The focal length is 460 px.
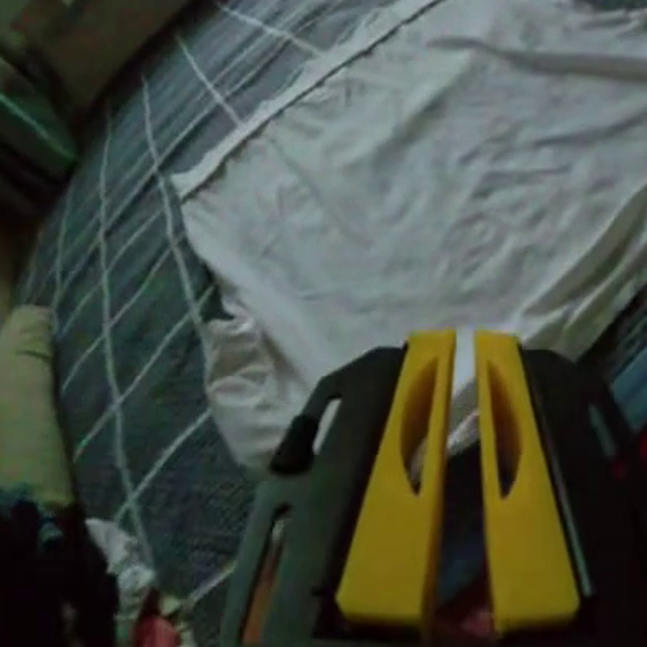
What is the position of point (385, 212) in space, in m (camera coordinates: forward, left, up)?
(0.608, -0.078, 0.148)

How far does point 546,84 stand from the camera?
0.545 metres

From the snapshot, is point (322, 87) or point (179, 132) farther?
point (179, 132)

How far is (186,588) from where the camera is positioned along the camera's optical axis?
549 millimetres

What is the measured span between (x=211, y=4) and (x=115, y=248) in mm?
1451

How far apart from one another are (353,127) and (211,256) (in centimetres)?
31.8

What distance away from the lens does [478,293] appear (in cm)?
46.4

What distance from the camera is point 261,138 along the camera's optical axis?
2.945 feet

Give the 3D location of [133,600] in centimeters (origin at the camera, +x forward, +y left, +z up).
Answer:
(51.1, 25.8, -33.1)

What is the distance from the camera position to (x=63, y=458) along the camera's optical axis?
33.45 inches

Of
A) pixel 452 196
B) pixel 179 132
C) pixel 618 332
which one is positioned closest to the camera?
pixel 618 332

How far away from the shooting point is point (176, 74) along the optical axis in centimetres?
156.8

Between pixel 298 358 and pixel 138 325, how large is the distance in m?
0.457

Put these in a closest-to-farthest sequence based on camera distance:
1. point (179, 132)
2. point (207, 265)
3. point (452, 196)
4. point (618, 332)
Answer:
point (618, 332) < point (452, 196) < point (207, 265) < point (179, 132)

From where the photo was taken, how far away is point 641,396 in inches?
12.44

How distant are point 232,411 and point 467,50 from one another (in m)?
0.651

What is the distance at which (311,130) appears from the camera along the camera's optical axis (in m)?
0.809

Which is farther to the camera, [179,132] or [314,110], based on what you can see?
[179,132]

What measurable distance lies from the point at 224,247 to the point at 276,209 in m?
0.113

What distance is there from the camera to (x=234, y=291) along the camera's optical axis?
0.717 meters

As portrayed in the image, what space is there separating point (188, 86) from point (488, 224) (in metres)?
1.289

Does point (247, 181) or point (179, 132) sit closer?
point (247, 181)

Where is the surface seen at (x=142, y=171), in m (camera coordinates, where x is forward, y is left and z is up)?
(1.278, 0.534, 0.422)
